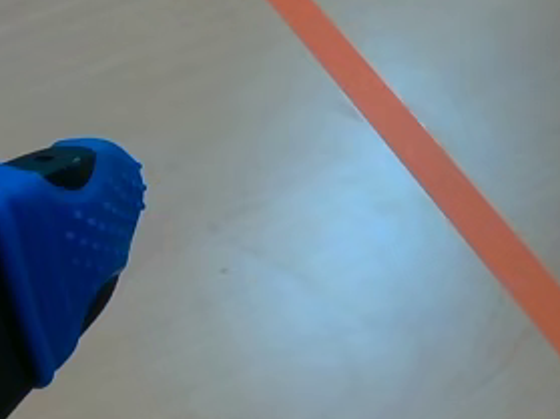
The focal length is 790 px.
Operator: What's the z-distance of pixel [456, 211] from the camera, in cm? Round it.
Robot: About 33 centimetres from the camera.
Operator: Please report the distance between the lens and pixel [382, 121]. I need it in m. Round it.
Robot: Pixel [382, 121] sits about 0.35 metres away.
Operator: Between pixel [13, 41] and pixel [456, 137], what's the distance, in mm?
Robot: Roughly 215 millimetres.
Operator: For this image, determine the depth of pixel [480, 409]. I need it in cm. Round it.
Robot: Roughly 29 centimetres from the viewpoint.
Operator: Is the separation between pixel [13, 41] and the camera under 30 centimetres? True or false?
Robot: False.
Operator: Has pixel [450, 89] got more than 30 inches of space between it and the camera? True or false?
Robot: False.
